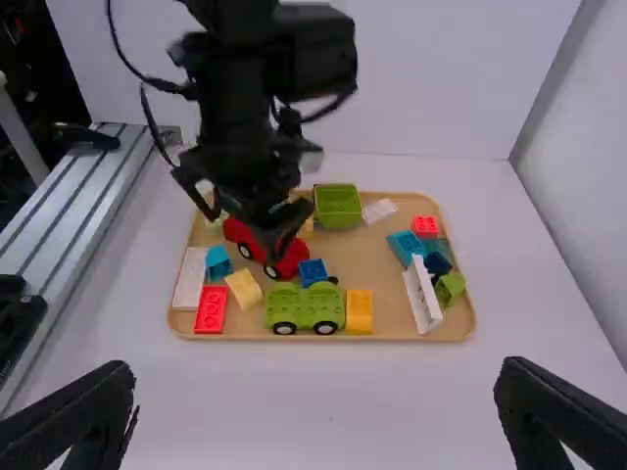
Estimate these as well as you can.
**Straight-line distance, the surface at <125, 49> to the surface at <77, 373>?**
about 49.1 centimeters

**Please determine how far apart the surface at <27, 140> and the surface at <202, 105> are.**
about 99.8 centimeters

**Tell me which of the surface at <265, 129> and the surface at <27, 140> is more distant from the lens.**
the surface at <27, 140>

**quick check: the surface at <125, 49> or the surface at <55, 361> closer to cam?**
the surface at <55, 361>

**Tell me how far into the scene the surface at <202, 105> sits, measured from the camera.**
about 29.1 centimeters

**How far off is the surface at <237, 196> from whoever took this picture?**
about 32.6 centimeters

